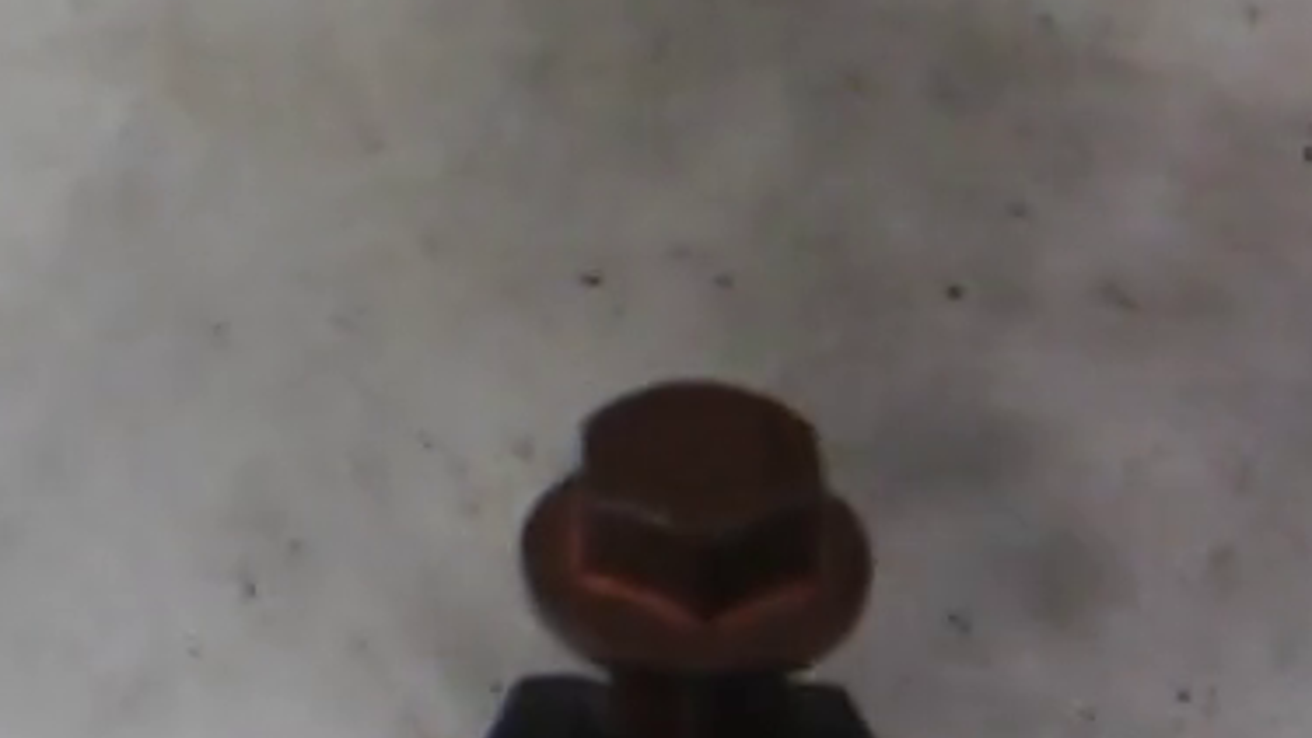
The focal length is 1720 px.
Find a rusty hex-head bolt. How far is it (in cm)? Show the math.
Position in the image: (697, 550)
Opposite edges: (526, 529), (862, 529)
Apparent size = 862 - 526 = 336 px
Physical size ≈ 1.8 cm
Depth = focal length · physical size / apparent size = 1720 · 1.8 / 336 = 9.2 cm
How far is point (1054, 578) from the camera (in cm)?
12.7
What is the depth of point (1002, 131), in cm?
12.2
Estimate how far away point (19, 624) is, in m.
0.132
